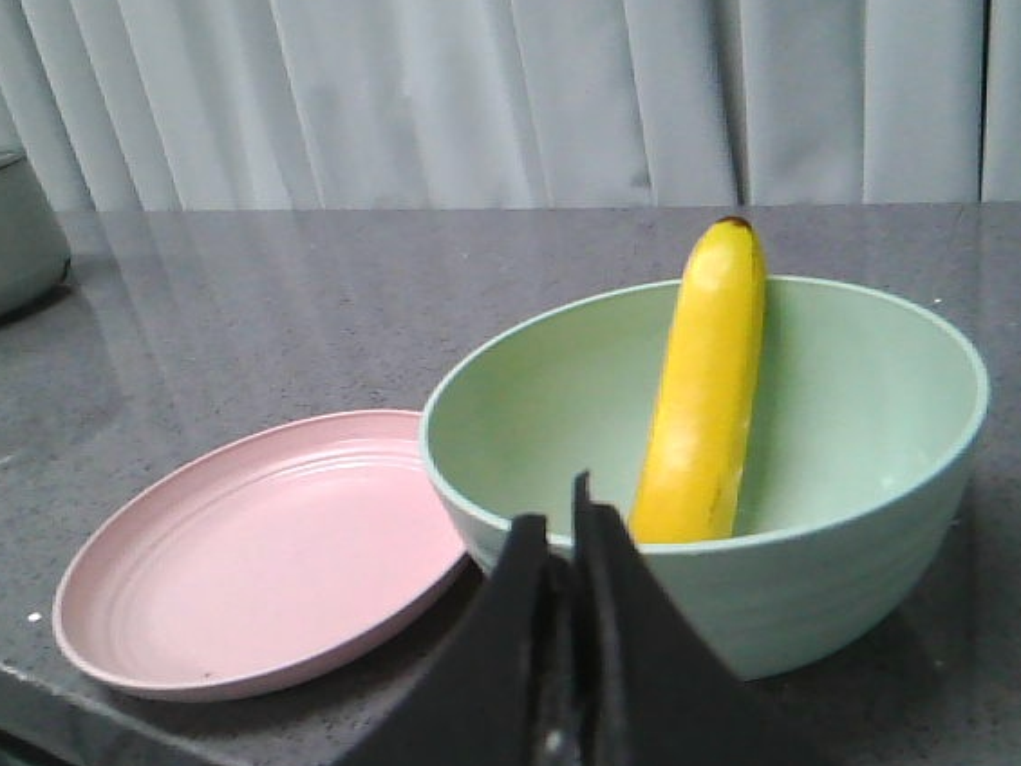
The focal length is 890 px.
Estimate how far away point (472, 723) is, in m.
0.070
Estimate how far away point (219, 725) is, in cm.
34.2
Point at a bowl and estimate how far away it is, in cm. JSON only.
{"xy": [844, 519], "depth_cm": 24.0}
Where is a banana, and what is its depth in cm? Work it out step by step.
Position in the image: (700, 392)
Opposite edges: (662, 374), (755, 394)
Size in pixels = √((755 - 662)² + (394 - 374)²) = 95 px
Real size ≈ 4.0 cm
Distance from the camera = focal length · real size / size in pixels = 890 · 4.0 / 95 = 37.5 cm
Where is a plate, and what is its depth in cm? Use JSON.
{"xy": [250, 557], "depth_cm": 43.6}
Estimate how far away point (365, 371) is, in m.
0.629
